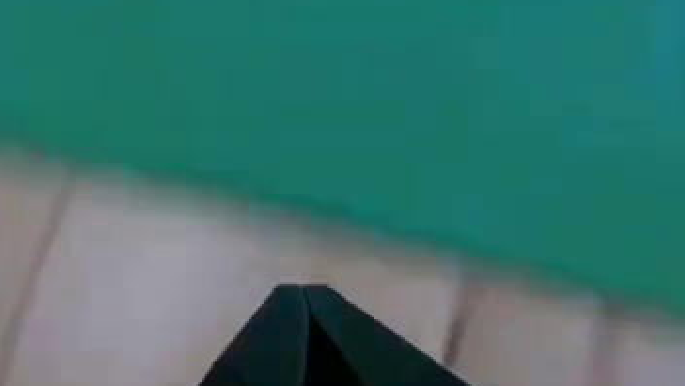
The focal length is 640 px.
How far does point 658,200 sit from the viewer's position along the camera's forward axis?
0.784ft

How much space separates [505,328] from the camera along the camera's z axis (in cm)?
21.0

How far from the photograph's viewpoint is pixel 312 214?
0.206 meters

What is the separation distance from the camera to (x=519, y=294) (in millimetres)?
215

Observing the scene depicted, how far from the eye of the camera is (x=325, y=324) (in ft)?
0.286

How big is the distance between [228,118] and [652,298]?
15.4cm

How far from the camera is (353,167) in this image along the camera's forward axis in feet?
0.705

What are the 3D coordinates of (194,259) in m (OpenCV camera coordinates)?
(-0.046, 0.021, 0.192)

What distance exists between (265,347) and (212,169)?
0.131 m

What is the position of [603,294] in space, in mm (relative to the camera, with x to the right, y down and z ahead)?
(85, 34, 222)

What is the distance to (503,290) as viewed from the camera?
8.42 inches

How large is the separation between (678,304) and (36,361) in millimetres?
207

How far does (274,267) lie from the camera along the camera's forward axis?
0.643 feet

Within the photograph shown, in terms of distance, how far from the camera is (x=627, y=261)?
8.99 inches

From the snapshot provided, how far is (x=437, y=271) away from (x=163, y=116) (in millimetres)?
102

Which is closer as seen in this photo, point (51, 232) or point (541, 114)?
point (51, 232)

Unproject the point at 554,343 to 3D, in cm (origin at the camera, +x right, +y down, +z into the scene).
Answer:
(6.7, 4.8, 21.3)

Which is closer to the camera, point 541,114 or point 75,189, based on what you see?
point 75,189

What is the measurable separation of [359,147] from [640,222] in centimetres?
10.2

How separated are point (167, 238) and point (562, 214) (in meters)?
0.133
